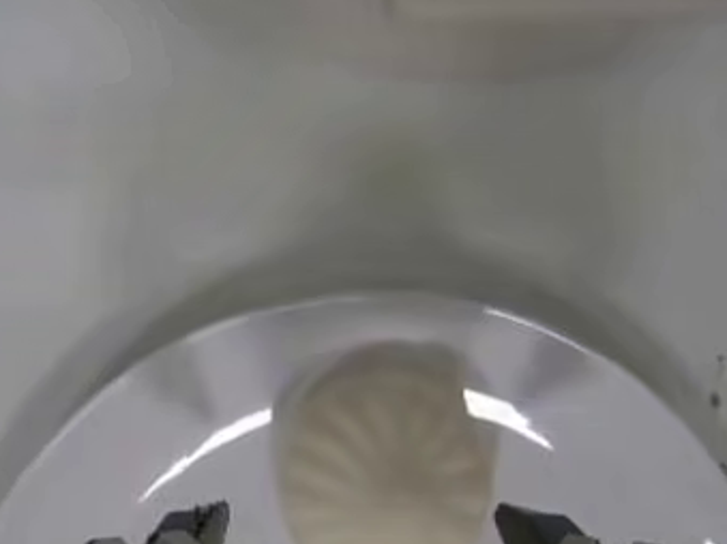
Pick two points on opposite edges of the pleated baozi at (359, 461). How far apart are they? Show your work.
Real size ≈ 8.6 cm
Opposite edges: (275, 461), (496, 461)
Size in pixels = 496 − 275 = 221 px
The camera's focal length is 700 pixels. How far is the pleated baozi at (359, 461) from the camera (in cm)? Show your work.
Distance = focal length × real size / size in pixels = 700 × 8.6 / 221 = 27.2 cm
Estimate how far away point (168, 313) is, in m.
0.270
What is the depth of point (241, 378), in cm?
26.1
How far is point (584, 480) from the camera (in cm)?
27.9
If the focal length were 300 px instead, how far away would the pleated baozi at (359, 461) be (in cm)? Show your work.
Distance = focal length × real size / size in pixels = 300 × 8.6 / 221 = 11.7 cm
